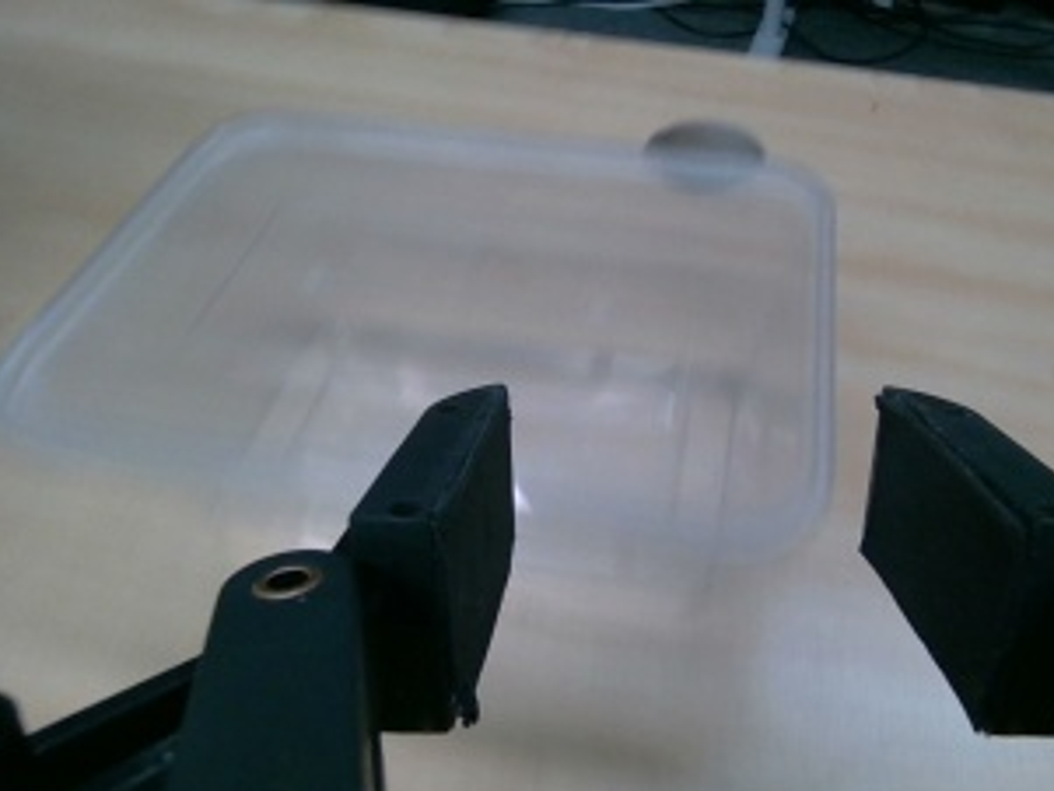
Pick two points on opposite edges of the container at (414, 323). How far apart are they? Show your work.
Physical size ≈ 26.1 cm
Edge pixels: (55, 302), (833, 371)
Size in pixels = √((833 - 55)² + (371 - 302)²) = 781 px
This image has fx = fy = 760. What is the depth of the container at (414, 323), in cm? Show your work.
Distance = focal length × physical size / size in pixels = 760 × 26.1 / 781 = 25.4 cm
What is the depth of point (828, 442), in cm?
22.2
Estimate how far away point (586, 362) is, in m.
0.240
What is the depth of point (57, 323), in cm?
25.1
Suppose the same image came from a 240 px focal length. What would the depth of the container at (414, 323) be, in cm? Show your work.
Distance = focal length × physical size / size in pixels = 240 × 26.1 / 781 = 8.0 cm
